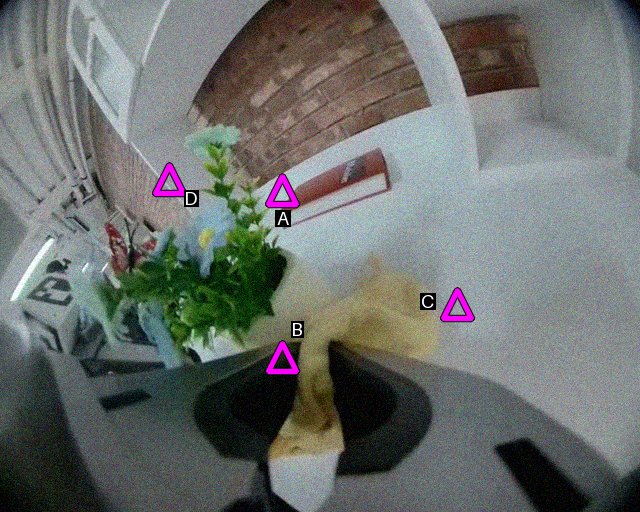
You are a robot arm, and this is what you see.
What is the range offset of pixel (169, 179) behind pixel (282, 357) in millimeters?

351

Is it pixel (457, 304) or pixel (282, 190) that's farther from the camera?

pixel (282, 190)

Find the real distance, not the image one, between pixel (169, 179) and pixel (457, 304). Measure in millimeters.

742

